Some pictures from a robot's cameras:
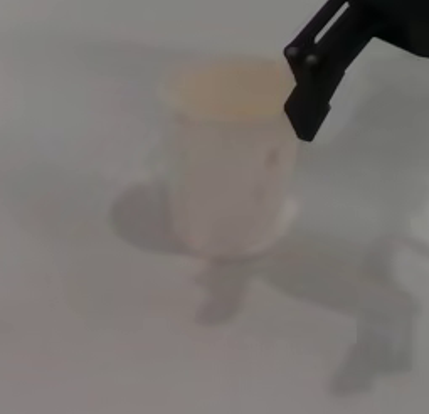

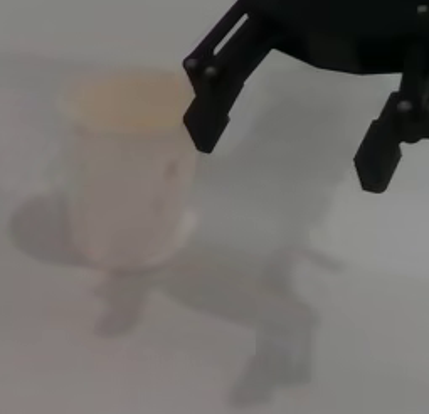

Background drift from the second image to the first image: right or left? right
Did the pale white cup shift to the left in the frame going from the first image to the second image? yes
